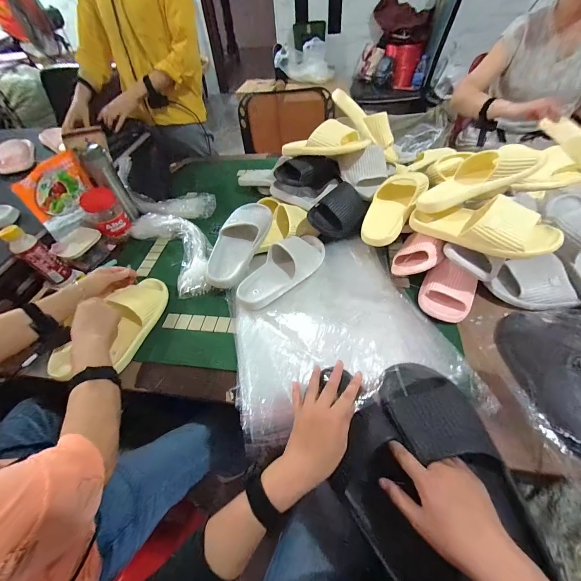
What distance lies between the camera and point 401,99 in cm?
189.7

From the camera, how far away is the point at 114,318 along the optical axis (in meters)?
0.519

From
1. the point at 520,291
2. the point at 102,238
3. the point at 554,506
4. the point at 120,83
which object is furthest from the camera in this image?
the point at 120,83

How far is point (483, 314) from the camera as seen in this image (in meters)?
0.580

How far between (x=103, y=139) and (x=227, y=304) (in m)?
0.620

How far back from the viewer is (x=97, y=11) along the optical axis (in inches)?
34.07

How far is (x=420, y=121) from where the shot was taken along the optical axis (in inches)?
48.20

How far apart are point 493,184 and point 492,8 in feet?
6.252

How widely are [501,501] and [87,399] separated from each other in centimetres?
54.2

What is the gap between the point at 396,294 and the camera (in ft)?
1.917

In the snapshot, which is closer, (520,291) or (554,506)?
(554,506)

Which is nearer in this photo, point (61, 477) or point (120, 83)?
point (61, 477)

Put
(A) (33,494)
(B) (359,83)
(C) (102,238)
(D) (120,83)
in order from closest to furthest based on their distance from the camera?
(A) (33,494), (C) (102,238), (D) (120,83), (B) (359,83)

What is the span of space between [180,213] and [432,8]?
6.431ft

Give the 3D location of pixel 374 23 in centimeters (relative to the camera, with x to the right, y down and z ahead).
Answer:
(50.7, -160.1, 171.3)

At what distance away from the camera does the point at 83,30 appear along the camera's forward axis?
0.922 m

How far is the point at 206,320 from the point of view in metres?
0.631

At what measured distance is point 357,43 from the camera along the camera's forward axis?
6.308 ft

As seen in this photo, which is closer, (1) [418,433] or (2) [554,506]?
(1) [418,433]

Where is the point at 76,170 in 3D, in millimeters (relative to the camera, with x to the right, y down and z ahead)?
(-550, -309, 732)

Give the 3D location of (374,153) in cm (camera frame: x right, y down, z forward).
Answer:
(20.8, -34.1, 70.7)

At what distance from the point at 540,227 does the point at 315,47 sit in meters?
1.839

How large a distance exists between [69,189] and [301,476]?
0.852 m
